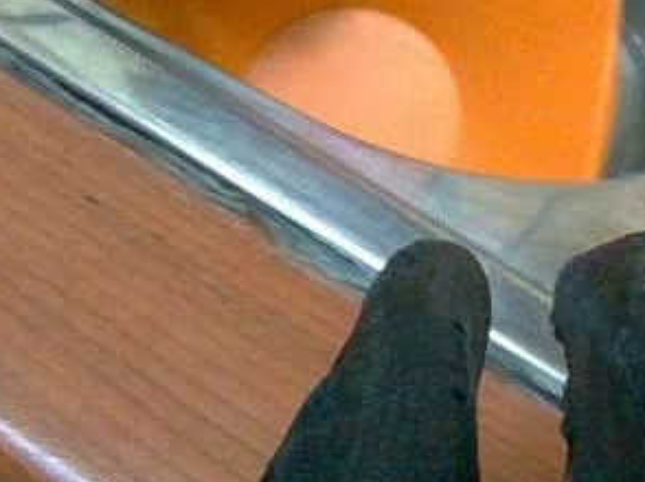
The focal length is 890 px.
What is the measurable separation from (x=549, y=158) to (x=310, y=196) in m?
0.17

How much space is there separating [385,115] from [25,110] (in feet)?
0.62

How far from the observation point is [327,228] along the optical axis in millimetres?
179

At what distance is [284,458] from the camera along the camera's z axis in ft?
0.23

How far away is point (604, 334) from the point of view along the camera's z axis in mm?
79

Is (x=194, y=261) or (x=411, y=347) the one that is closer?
(x=411, y=347)

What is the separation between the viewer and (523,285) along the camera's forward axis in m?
0.18

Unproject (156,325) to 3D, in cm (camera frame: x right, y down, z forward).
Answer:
(-2.9, 1.5, 16.5)

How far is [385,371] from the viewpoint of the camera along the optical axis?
0.247 feet

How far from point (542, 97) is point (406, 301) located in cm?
25.7

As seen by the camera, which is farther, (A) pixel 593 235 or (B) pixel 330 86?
(B) pixel 330 86

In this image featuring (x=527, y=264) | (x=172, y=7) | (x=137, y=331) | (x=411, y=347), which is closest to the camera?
(x=411, y=347)

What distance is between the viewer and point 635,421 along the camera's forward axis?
67mm

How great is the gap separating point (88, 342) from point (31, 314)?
0.01 metres

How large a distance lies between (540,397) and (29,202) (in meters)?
0.10

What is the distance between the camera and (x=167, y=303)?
169 millimetres

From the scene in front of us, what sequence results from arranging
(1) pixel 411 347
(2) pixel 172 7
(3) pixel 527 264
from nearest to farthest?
(1) pixel 411 347 < (3) pixel 527 264 < (2) pixel 172 7

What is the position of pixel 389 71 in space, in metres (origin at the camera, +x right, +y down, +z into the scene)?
(0.028, -0.070, 0.362)

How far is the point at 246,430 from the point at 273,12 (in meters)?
0.24

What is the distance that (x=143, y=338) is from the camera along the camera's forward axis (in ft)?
0.54

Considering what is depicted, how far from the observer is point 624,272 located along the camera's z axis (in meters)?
0.09

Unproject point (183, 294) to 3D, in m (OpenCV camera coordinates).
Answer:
(-0.025, 0.010, 0.171)
